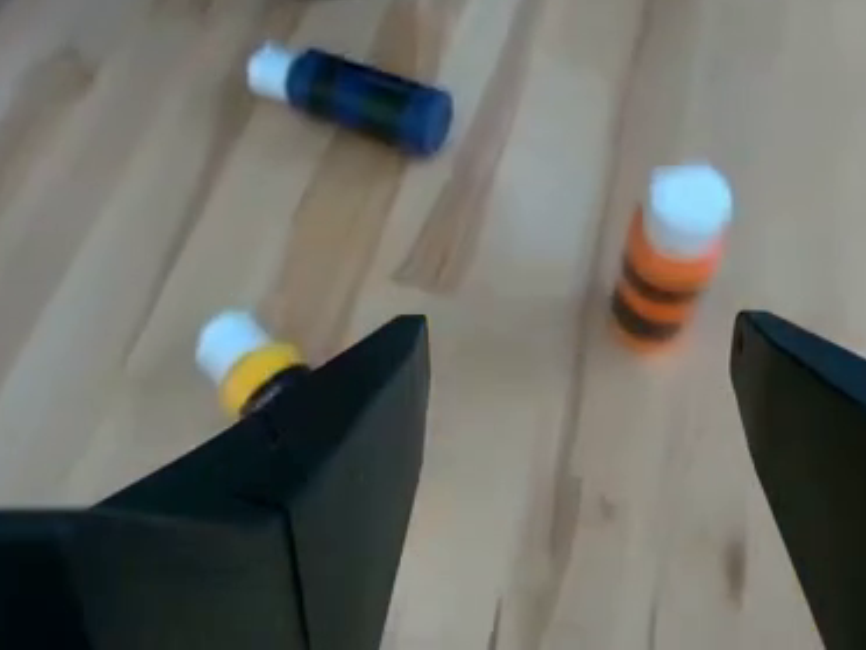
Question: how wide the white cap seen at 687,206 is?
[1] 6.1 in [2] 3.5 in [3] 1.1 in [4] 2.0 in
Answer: 3

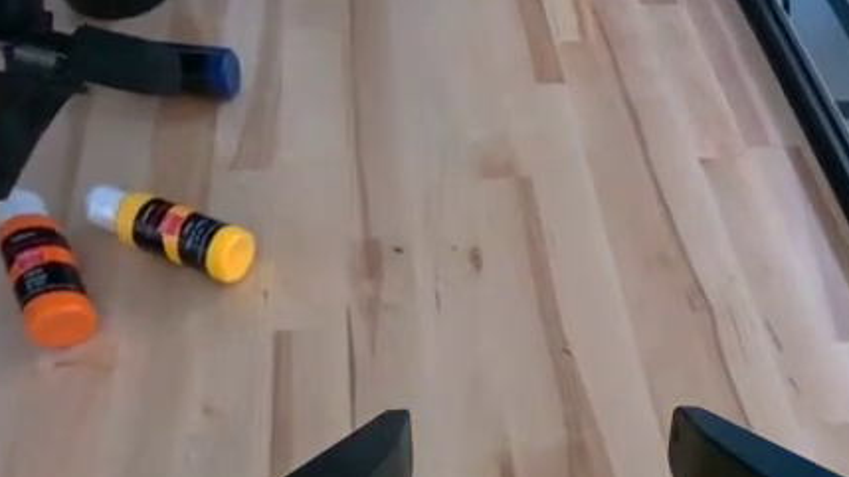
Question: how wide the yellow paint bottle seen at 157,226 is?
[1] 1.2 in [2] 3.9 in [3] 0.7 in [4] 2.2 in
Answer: 1

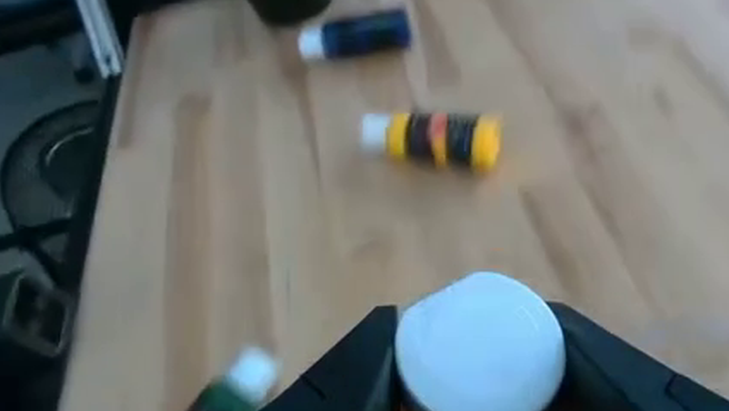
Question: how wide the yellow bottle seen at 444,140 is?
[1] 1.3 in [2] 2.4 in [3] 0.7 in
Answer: 1

